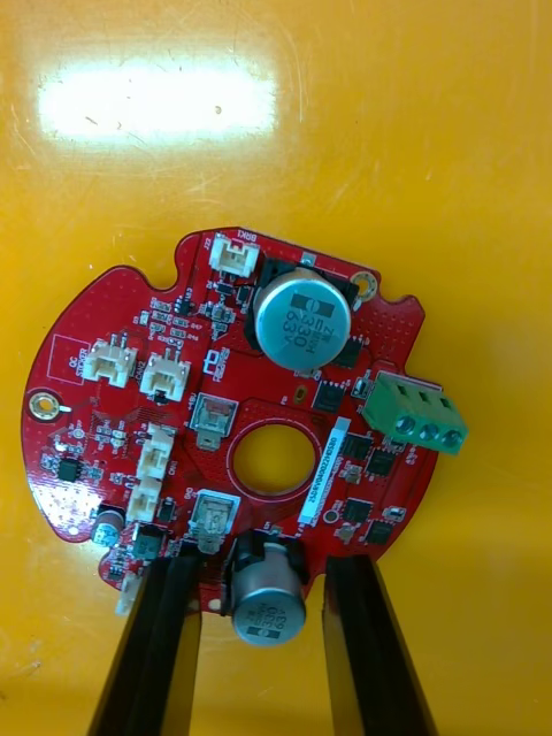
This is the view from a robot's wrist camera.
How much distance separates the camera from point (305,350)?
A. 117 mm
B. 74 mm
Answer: B.
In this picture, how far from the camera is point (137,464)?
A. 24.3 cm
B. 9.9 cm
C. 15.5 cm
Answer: B.
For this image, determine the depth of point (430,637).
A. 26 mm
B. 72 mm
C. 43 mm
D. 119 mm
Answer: D.
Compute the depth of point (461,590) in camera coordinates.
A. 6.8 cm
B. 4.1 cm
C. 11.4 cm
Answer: C.
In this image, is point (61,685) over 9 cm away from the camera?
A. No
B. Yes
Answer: B.
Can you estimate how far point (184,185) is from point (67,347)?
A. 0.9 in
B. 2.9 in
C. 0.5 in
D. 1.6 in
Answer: D.
